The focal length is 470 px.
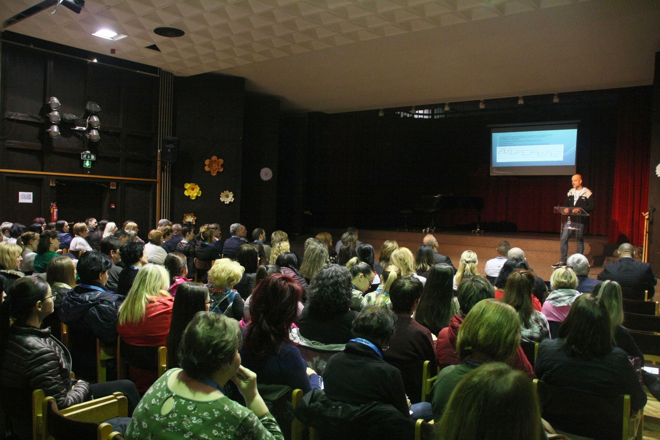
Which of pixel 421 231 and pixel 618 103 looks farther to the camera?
pixel 421 231

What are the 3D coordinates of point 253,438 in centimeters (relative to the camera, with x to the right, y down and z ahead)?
(-24, 68, 146)

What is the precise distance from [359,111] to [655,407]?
36.0 feet

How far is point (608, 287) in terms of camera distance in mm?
2916

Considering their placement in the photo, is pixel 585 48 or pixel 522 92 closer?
pixel 585 48

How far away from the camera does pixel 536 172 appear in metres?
12.0

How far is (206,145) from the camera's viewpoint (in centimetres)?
1054

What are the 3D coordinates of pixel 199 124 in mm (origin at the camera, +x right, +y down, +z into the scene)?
(-2891, -2120, 10500)

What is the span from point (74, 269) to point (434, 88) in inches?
346

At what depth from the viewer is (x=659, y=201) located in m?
7.36

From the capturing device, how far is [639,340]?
10.9 ft

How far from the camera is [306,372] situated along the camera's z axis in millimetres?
2080

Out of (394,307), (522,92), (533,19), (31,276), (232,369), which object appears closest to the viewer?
(232,369)

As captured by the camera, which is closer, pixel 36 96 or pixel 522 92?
pixel 36 96

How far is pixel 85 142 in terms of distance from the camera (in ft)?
29.8

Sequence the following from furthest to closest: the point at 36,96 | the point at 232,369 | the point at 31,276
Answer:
the point at 36,96
the point at 31,276
the point at 232,369

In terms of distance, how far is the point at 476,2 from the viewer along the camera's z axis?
5914 mm

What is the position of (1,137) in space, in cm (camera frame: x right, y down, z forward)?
(-560, -141, 805)

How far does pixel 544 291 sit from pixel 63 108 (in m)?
8.74

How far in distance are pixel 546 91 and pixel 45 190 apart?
10.2 meters

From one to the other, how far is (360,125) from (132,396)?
12.2 meters

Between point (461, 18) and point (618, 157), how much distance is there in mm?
5622

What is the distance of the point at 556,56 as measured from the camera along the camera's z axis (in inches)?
317
